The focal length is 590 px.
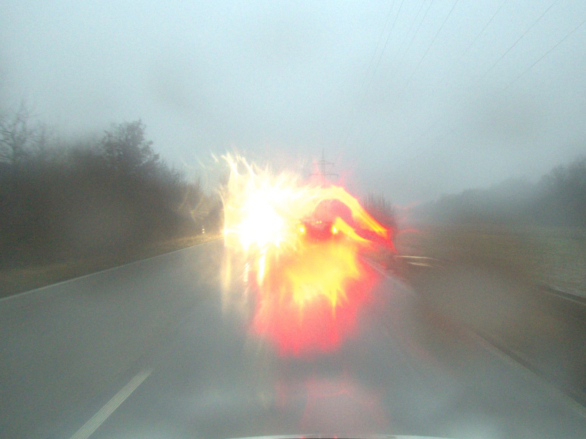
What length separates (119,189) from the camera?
35754 millimetres

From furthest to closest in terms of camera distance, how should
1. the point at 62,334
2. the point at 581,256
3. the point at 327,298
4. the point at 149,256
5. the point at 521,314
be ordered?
the point at 149,256 → the point at 327,298 → the point at 521,314 → the point at 62,334 → the point at 581,256

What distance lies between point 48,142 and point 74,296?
16.5 m

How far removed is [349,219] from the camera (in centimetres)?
3823

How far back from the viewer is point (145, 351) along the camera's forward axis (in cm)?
689

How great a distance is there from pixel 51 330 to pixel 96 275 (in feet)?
25.9

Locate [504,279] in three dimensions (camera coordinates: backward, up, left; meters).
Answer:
(-10.32, -1.02, -3.74)

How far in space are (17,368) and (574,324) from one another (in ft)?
21.5

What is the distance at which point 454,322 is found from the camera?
8.95 meters

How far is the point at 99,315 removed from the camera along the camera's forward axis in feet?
30.7

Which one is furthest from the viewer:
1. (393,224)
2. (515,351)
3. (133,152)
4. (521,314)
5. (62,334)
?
(393,224)

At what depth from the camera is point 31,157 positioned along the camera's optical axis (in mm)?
26805

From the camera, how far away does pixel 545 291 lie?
8.36 metres

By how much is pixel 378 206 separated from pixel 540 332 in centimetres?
3549

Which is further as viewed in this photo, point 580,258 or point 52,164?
point 52,164

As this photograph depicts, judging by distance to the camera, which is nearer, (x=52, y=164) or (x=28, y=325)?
(x=28, y=325)

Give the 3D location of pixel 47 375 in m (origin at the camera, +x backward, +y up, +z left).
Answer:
(-5.88, -1.45, 2.39)

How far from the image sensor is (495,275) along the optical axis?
10.3 m

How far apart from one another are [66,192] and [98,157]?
11.4m

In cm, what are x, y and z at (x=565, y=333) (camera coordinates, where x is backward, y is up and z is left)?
(-734, -138, -345)

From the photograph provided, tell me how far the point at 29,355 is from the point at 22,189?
19.3 meters

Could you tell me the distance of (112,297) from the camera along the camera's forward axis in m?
11.1

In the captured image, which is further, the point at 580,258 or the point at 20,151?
the point at 20,151
